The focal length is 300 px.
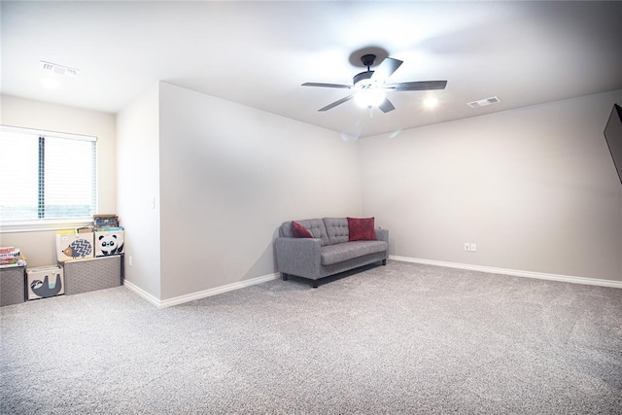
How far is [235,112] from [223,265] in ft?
6.69

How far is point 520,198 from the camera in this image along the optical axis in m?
4.36

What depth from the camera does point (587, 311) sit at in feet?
9.55

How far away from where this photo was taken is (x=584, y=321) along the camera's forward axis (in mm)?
2682

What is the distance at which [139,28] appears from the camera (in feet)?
7.52

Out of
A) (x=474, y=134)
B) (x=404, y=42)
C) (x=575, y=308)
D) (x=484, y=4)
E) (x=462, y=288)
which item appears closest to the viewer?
(x=484, y=4)

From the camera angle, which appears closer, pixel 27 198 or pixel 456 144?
pixel 27 198

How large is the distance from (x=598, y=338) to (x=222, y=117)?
4339 millimetres

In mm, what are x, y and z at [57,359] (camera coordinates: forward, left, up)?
(2146, 1840, -1102)

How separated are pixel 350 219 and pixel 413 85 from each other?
305 cm

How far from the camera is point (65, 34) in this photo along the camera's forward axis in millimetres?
2346

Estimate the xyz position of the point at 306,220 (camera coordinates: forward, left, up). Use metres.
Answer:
(4.80, 0.07, -0.21)

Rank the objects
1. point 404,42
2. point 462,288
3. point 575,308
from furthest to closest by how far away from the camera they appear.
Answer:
point 462,288
point 575,308
point 404,42

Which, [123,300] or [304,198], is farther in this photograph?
[304,198]

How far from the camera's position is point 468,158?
15.8ft

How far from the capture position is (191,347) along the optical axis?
230 centimetres

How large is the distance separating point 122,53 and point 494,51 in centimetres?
337

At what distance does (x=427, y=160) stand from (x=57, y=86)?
5.32 m

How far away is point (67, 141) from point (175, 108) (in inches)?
76.6

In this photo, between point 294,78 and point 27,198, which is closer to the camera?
point 294,78

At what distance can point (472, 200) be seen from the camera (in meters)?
4.78

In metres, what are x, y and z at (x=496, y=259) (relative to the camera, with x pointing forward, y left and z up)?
(4.57, -2.87, -0.81)

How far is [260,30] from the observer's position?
2.33 m
